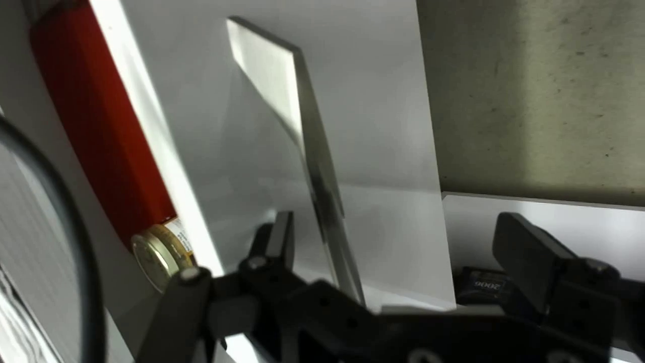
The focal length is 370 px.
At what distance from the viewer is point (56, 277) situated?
30.5cm

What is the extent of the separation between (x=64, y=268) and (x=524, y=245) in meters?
0.342

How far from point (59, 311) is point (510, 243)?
34.2 cm

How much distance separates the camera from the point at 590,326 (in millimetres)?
83

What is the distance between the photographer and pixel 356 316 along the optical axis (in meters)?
0.086

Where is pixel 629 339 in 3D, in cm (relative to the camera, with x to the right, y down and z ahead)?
(9.5, 4.9, 11.5)

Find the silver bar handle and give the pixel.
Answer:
[316, 157]

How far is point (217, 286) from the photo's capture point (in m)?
0.109

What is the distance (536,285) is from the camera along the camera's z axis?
0.133 metres

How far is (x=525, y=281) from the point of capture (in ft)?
0.454

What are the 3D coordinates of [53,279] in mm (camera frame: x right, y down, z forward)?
(-221, 80, 303)

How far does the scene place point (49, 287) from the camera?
301 mm

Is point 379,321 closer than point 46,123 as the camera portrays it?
Yes

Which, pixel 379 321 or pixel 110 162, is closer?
pixel 379 321

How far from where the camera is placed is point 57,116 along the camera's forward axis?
0.381m

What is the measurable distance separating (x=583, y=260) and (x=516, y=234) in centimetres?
2.7

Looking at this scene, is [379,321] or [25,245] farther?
[25,245]

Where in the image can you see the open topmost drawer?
(380,136)

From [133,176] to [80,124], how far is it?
0.241 ft
